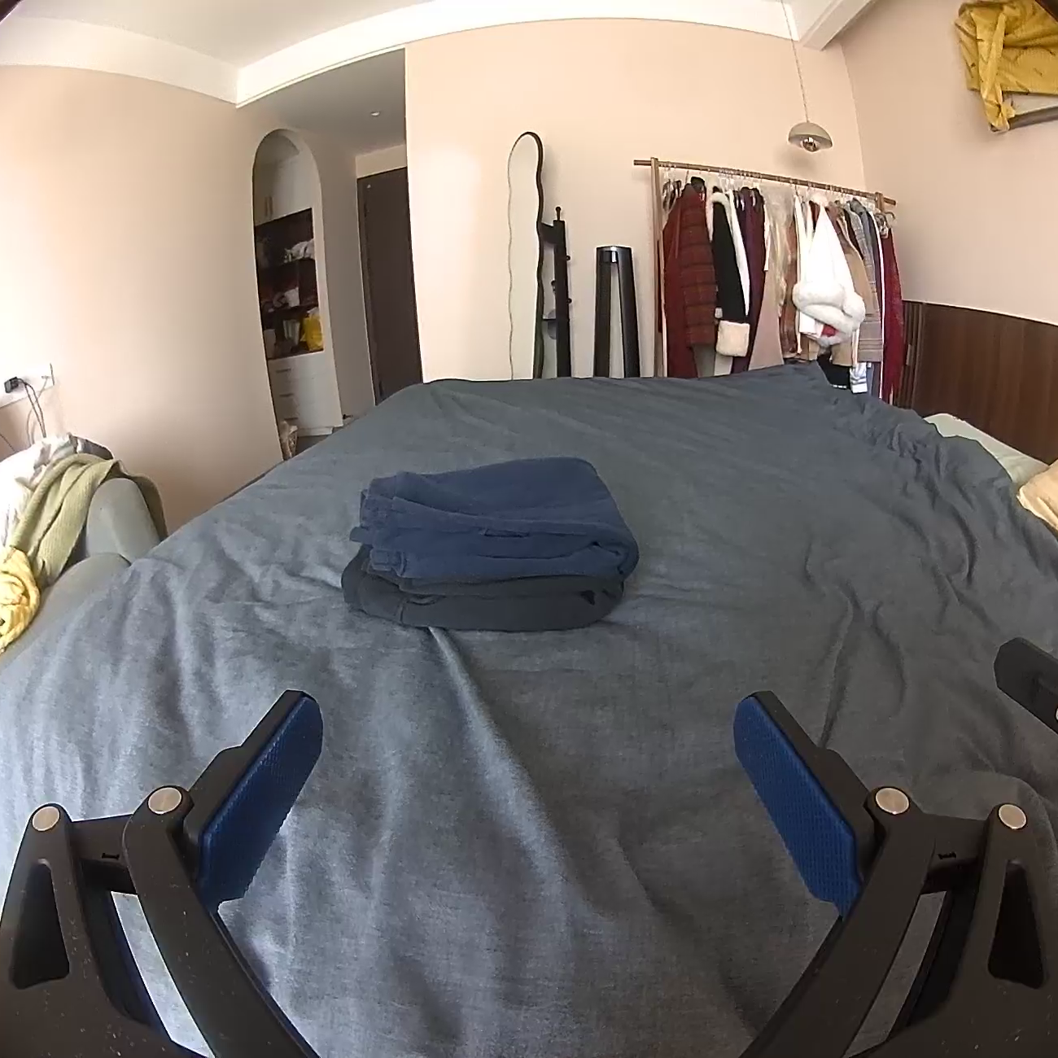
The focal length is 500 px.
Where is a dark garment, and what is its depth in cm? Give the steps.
Location: (517, 604)
Opposite edges: (342, 580), (607, 614)
Size in the image = √((607 - 342)² + (614 - 580)²) = 267 px
Physical size ≈ 26.4 cm
Depth = focal length · physical size / size in the image = 500 · 26.4 / 267 = 49.4 cm
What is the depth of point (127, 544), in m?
0.821
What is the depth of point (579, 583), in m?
0.453
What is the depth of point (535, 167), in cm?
149.3
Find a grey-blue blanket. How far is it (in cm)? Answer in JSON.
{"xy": [526, 850], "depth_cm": 23.2}
